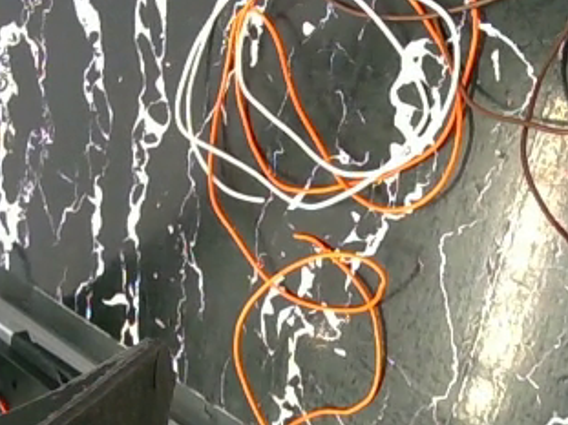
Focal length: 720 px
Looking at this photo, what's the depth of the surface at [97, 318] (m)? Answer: Its depth is about 0.439 m.
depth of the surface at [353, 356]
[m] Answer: Roughly 0.312 m.
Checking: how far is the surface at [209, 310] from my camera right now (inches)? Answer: The depth is 14.7 in.
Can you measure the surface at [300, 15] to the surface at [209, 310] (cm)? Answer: Around 15.3 cm, point to point.
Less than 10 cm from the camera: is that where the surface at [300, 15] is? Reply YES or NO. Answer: NO.
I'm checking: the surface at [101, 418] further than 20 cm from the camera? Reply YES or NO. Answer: NO.
